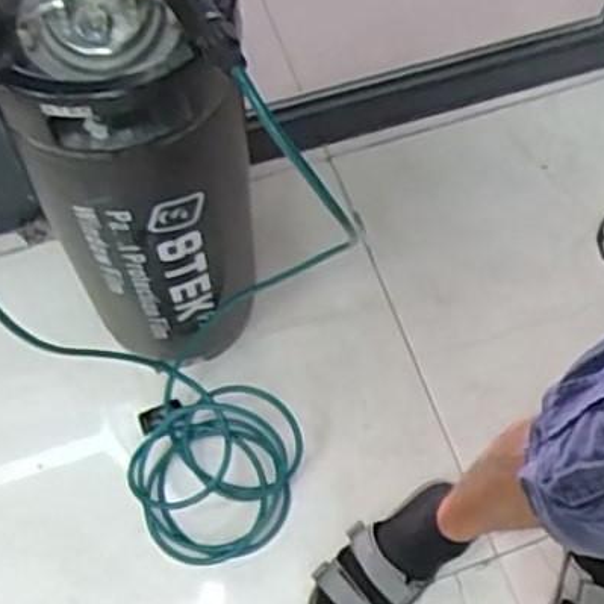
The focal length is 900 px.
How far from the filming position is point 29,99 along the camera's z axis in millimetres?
623

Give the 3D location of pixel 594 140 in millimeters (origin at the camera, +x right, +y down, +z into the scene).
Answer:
(445, -247, 1355)

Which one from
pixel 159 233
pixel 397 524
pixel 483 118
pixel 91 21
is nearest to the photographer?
pixel 91 21

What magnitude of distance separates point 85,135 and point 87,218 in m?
0.142

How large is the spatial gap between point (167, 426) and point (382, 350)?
0.992 ft

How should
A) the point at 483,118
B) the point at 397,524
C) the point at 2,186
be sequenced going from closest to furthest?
the point at 397,524
the point at 2,186
the point at 483,118

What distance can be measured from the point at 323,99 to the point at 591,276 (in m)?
0.453

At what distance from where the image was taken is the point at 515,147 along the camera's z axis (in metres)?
1.360

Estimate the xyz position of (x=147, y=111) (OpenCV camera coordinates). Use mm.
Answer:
(-114, -141, 667)

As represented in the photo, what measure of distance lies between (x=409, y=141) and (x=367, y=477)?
0.513 metres

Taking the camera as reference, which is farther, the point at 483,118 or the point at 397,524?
the point at 483,118

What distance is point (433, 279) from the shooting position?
1275 millimetres

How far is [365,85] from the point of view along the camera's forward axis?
1268 millimetres

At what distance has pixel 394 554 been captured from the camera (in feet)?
3.364

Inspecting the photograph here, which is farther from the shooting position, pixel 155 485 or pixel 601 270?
pixel 601 270

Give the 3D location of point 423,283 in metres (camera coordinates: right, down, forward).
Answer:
(0.172, -0.026, 1.271)

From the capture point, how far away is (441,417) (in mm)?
1170

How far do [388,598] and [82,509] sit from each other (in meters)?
0.401

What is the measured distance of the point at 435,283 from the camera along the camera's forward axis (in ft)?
4.169

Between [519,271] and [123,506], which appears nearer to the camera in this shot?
[123,506]

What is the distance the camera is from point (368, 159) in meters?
1.332

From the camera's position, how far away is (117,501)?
114.5 cm

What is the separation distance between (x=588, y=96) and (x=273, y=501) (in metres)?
0.793
